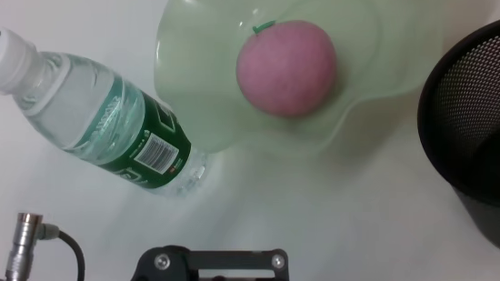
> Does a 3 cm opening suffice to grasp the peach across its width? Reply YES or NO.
NO
